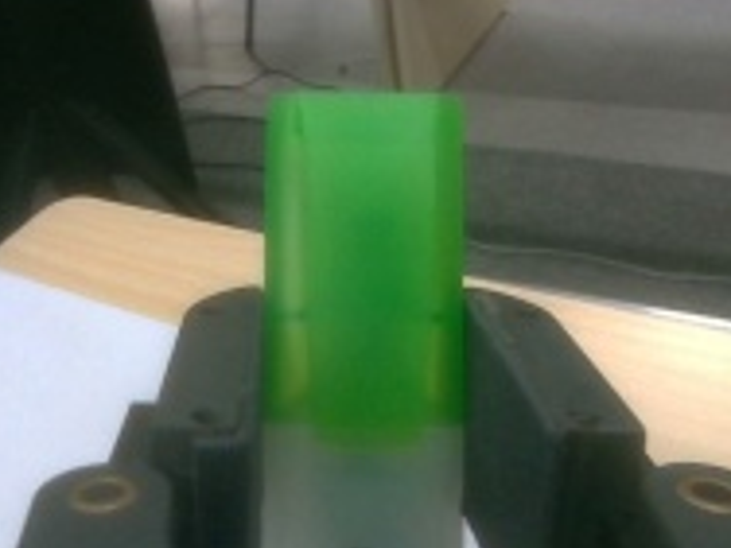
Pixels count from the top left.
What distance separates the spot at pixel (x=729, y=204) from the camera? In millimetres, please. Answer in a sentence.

Measured from the camera, the spot at pixel (x=729, y=204) is 1516 mm away.

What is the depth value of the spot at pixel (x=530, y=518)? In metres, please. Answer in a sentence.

The range from the camera to the spot at pixel (x=530, y=518) is 0.08 m.

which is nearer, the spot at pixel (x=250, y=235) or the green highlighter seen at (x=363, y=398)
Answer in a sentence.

Of the two, the spot at pixel (x=250, y=235) and the green highlighter seen at (x=363, y=398), the one nearest the camera is the green highlighter seen at (x=363, y=398).

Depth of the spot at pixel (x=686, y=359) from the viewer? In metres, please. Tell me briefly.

The spot at pixel (x=686, y=359) sits 0.38 m from the camera.

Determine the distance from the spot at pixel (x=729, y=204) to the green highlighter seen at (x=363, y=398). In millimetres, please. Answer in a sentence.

The estimated distance from the green highlighter seen at (x=363, y=398) to the spot at pixel (x=729, y=204) is 1563 mm.

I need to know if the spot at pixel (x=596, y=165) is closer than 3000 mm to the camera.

Yes

